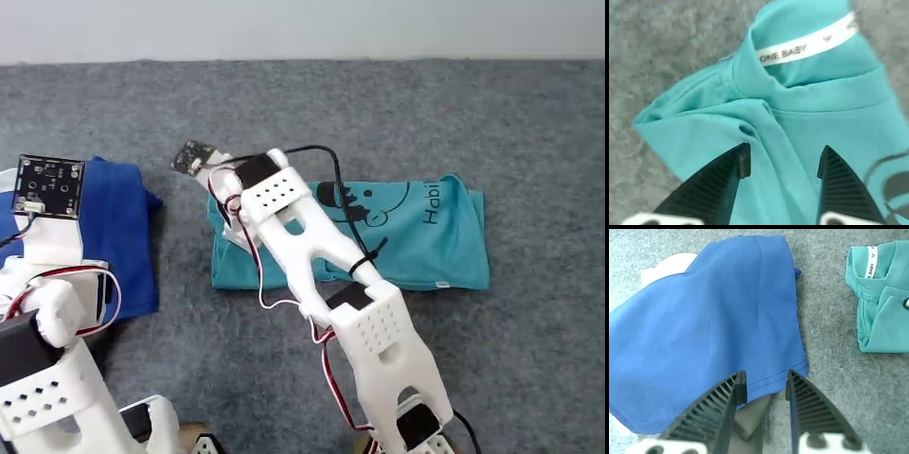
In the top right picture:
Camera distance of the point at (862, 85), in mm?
122
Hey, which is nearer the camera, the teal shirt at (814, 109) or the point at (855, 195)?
point at (855, 195)
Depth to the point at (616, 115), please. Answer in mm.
141
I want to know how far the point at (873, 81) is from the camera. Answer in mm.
122
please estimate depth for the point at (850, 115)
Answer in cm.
12.9
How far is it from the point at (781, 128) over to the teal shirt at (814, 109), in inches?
0.9
